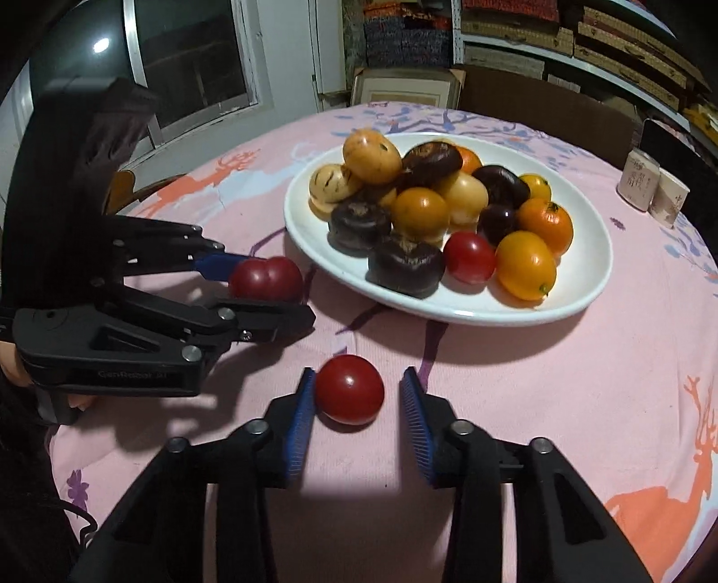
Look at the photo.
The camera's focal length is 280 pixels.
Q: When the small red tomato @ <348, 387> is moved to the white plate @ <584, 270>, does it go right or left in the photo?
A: right
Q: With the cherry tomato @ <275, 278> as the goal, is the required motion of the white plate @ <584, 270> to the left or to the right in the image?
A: left
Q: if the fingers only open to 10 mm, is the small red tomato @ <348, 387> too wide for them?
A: Yes
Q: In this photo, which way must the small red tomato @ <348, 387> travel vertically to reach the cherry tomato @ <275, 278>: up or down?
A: up
